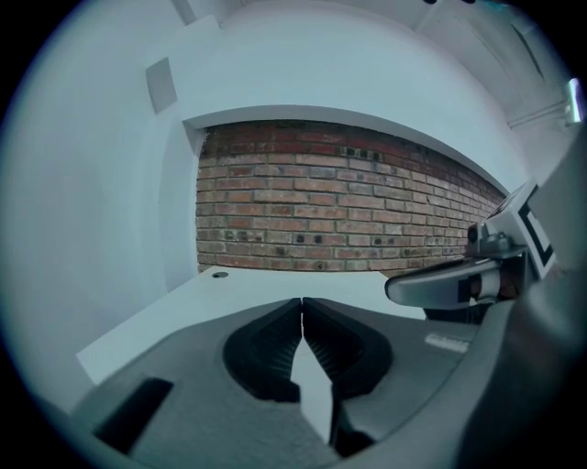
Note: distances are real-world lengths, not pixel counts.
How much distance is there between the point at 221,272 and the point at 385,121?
941 millimetres

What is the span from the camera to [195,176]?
556mm

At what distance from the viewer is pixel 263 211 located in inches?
22.85

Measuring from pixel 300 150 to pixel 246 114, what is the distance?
0.914 ft

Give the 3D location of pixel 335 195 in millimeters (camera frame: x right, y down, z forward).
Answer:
(169, -167, 580)

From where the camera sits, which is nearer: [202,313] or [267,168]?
[202,313]

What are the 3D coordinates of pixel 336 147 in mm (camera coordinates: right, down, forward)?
(181, -392, 560)

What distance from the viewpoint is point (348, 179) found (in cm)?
57.4

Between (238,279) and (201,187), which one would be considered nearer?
(238,279)

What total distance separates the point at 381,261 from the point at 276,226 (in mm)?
523

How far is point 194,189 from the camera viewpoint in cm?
56.3

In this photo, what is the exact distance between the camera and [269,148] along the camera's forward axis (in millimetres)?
558

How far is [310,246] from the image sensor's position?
0.595 m

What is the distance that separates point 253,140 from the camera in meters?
0.553

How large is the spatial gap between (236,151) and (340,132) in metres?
0.497

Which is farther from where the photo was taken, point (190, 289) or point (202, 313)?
point (190, 289)

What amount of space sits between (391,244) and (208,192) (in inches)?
35.64

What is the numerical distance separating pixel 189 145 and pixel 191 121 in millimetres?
110

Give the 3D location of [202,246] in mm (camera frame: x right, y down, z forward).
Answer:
(-452, 64, 589)

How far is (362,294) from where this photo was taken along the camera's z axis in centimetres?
40.6

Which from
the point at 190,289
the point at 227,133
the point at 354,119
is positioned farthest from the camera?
the point at 227,133

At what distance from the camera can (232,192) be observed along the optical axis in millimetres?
572

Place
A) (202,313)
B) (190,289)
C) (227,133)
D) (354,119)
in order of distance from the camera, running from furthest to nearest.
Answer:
(227,133) > (354,119) > (190,289) > (202,313)
